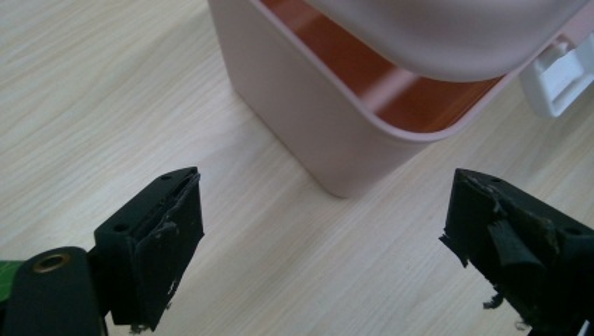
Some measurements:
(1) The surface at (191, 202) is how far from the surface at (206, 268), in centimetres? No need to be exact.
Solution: 14 cm
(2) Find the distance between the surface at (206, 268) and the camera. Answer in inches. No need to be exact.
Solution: 8 in
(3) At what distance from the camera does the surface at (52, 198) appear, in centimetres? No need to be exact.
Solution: 22 cm
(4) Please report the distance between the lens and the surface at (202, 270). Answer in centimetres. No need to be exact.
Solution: 21 cm
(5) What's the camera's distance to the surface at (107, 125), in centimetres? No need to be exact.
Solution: 24 cm
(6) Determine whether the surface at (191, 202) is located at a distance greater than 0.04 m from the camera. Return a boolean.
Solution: true
